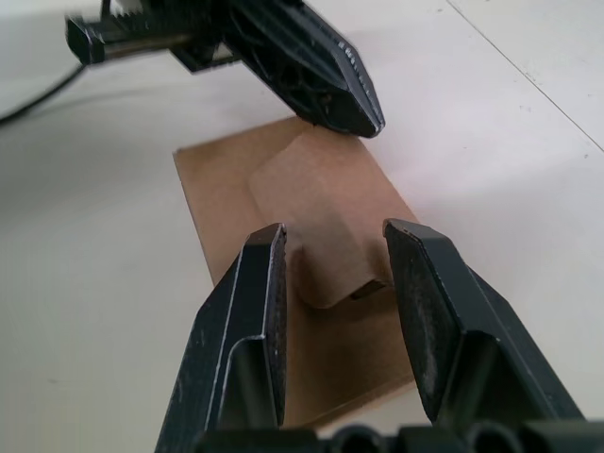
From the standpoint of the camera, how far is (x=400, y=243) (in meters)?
0.086

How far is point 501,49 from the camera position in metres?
0.272

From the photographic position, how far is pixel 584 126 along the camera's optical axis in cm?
22.8

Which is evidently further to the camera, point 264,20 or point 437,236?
point 264,20

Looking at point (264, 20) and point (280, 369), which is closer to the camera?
point (280, 369)

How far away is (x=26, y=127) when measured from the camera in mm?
224

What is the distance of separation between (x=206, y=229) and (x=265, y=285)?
58 mm

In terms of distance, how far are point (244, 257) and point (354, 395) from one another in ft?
0.140

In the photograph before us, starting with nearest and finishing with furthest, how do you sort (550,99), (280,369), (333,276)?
(280,369) < (333,276) < (550,99)

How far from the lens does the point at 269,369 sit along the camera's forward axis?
0.207ft

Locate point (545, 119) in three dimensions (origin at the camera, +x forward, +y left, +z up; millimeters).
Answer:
(231, -154, 67)

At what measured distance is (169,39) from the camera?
5.08 inches

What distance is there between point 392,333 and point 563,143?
198 millimetres

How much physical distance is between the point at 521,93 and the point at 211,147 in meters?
0.217

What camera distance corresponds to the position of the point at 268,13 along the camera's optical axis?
124 millimetres

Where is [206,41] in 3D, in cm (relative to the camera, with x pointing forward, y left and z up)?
(13.8, 3.6, 6.9)

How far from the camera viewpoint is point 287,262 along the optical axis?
108 millimetres

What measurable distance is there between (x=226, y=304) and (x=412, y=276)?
0.038 metres

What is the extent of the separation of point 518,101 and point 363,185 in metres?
0.184

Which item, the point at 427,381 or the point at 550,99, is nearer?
the point at 427,381

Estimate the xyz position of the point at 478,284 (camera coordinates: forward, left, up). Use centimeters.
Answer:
(6.7, -3.2, -1.1)

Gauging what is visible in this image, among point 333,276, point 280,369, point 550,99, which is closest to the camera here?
point 280,369

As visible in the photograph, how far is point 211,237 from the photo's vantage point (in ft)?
0.388
